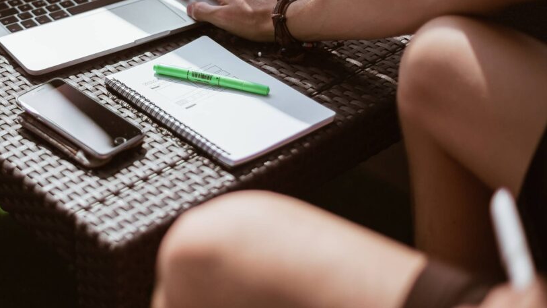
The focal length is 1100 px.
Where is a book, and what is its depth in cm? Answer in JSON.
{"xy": [221, 106], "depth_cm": 110.7}
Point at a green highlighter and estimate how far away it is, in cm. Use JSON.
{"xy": [211, 79], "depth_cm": 113.9}
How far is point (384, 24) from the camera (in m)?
1.135
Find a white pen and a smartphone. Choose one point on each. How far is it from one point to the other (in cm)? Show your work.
White pen: at (512, 240), depth: about 80.5 cm
Smartphone: at (81, 118), depth: about 108.1 cm
Offset in the image plane: about 35.4 cm
Depth offset = 108.1 - 80.5 = 27.6 cm
Straight-line distance = sqrt(offset in the image plane^2 + depth offset^2) = sqrt(35.4^2 + 27.6^2) = 44.9 cm
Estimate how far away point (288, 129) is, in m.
1.078
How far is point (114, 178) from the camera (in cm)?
103.3
